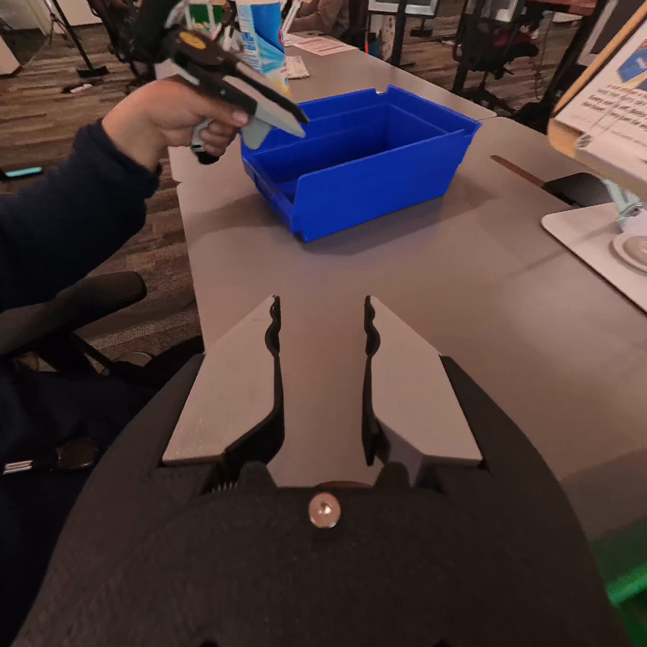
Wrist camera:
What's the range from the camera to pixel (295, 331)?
Around 0.305 metres.
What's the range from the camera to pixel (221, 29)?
Around 1.079 metres.
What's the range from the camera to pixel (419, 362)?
Around 0.090 metres.
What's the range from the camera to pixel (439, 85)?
Around 3.147 metres.
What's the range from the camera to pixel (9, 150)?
Around 2.395 metres.
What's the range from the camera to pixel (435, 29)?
Around 4.819 metres.
